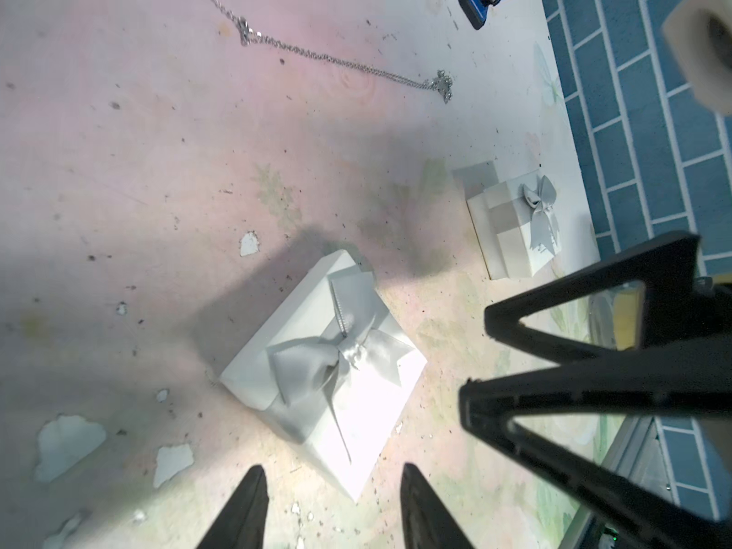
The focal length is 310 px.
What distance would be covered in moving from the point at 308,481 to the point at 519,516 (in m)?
0.22

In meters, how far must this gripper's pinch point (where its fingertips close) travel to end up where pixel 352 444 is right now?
0.03

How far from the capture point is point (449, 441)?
0.706 ft

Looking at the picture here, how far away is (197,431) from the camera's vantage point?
0.11 metres

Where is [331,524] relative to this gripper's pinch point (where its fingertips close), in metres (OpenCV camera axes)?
(-0.007, 0.061, 0.054)

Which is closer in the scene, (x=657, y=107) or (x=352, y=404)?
(x=352, y=404)

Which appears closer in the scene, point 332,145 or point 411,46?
point 332,145

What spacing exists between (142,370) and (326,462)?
77 millimetres

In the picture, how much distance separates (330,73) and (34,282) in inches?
7.07

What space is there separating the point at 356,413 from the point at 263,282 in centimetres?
7.0

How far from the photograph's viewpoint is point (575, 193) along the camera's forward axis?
0.47 m

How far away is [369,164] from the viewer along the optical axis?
0.675 ft

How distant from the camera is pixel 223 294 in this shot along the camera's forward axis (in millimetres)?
130

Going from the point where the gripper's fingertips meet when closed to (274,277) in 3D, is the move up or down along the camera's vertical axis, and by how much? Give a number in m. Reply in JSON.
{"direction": "up", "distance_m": 0.055}

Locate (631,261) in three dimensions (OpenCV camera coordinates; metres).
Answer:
(0.099, -0.004, 0.130)

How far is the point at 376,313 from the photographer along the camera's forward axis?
144 millimetres

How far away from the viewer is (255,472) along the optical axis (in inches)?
3.34

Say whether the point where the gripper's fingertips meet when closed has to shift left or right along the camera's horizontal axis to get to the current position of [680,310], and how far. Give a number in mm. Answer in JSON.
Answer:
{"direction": "right", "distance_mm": 121}

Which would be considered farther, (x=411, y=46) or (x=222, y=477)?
(x=411, y=46)

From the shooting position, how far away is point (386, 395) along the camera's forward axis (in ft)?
0.46

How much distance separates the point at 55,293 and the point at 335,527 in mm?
154

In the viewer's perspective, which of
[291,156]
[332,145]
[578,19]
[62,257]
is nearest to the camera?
[62,257]

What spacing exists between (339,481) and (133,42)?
188 millimetres

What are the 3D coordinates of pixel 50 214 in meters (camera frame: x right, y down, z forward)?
(-0.109, -0.020, 0.096)

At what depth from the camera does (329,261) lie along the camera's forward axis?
140 mm

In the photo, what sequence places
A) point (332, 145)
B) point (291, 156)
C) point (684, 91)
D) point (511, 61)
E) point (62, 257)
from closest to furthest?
point (62, 257) → point (291, 156) → point (332, 145) → point (511, 61) → point (684, 91)

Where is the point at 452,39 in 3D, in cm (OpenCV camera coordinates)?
(7.6, -20.0, 30.5)
